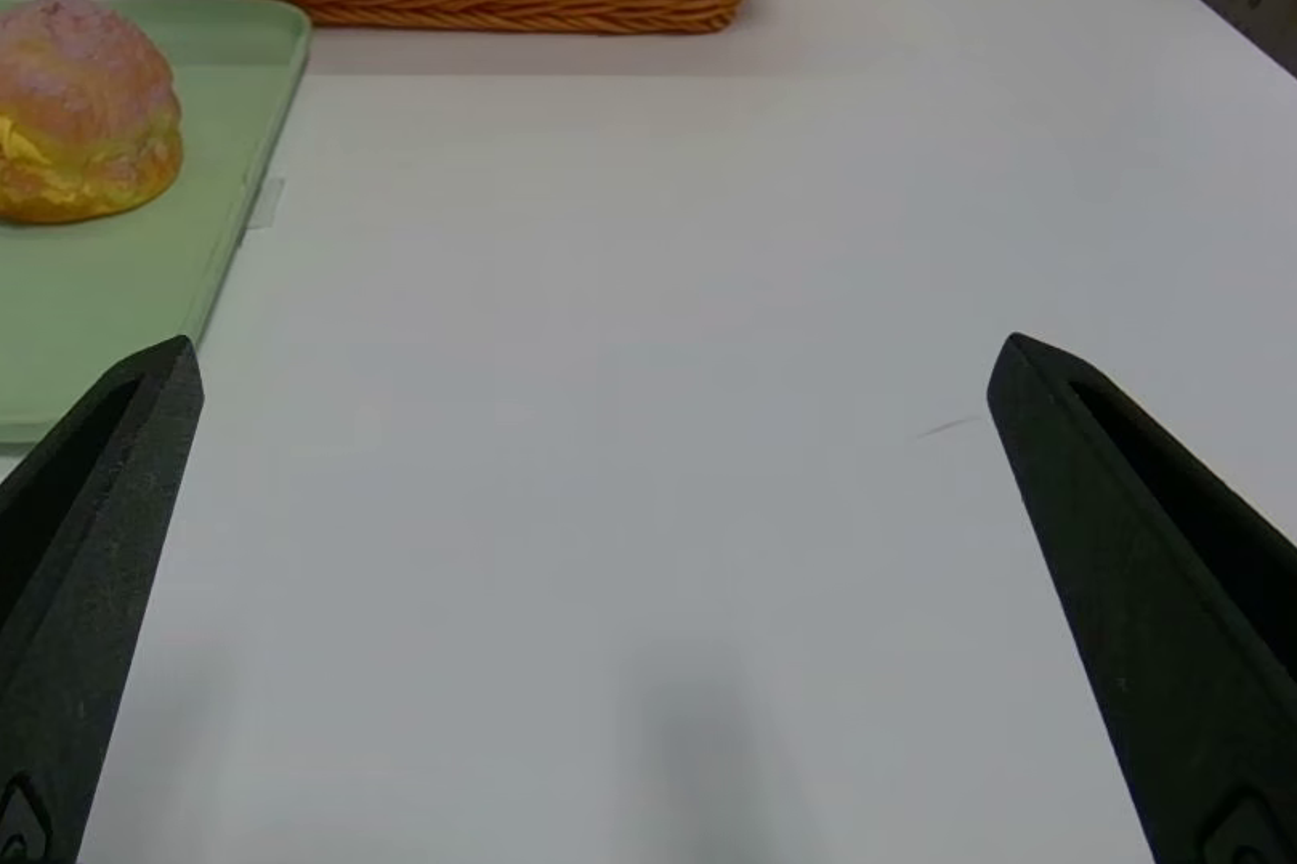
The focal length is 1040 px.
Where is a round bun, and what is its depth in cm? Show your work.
Pixel: (55, 108)
Edges: (24, 3), (73, 220)
Size in the image = √((73 − 24)² + (220 − 3)²) = 222 px
Physical size ≈ 6.9 cm
Distance = focal length × physical size ÷ size in the image = 1040 × 6.9 ÷ 222 = 32.3 cm
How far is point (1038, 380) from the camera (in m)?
0.108
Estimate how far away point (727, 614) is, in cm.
22.6
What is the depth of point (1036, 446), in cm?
10.9
